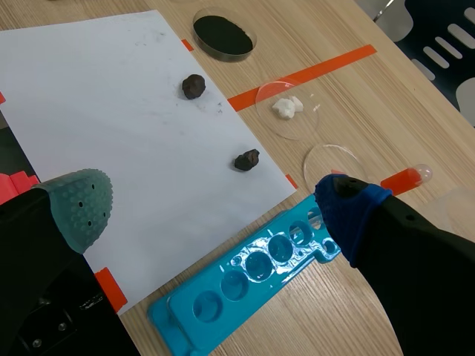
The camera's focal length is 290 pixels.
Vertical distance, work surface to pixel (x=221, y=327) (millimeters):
22
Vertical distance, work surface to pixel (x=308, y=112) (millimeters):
0
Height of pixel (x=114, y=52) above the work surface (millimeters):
0
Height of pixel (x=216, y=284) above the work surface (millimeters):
23
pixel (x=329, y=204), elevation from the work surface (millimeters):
186
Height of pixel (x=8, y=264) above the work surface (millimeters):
185
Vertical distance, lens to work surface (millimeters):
274
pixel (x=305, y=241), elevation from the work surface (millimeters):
20
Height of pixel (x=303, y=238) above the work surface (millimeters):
19
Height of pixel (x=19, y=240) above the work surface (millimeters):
185
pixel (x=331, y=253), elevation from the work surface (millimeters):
22
